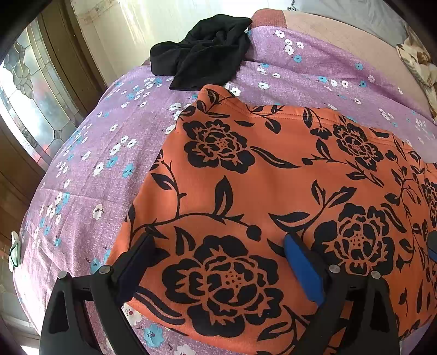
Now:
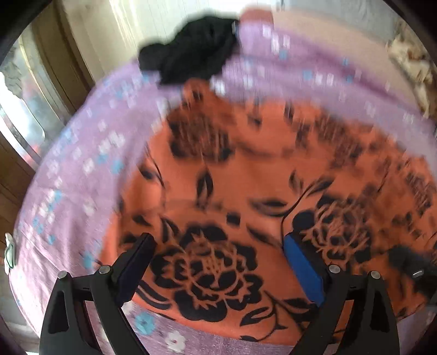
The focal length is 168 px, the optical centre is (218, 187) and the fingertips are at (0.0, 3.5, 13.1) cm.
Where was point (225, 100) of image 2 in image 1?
[242, 104]
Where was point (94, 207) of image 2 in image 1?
[102, 211]
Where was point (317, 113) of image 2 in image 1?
[335, 119]
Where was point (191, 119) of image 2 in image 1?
[207, 123]
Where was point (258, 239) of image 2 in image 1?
[279, 252]
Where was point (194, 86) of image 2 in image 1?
[209, 88]
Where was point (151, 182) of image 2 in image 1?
[165, 189]
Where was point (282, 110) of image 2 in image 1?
[301, 117]
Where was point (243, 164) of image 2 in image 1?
[263, 173]
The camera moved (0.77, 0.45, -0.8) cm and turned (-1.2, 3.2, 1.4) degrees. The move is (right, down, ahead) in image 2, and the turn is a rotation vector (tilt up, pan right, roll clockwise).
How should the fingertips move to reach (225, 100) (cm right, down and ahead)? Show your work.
In image 1: (242, 104)
Lens distortion: too large to triangulate
Depth ≈ 20.5 cm
Right of the camera ≈ 1.0 cm
Down from the camera ≈ -11.7 cm
Offset = (right, down, depth) − fingertips = (1.0, -11.7, 20.5) − (0.0, 3.5, 13.1) = (1.0, -15.2, 7.4) cm
Between the fingers? no
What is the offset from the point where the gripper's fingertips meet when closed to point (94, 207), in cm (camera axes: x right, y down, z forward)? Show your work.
In image 1: (102, 211)
Lens distortion: too large to triangulate
Depth ≈ 16.4 cm
Right of the camera ≈ -15.3 cm
Down from the camera ≈ 2.5 cm
Offset = (right, down, depth) − fingertips = (-15.3, 2.5, 16.4) − (0.0, 3.5, 13.1) = (-15.3, -1.0, 3.3) cm
Between the fingers? no
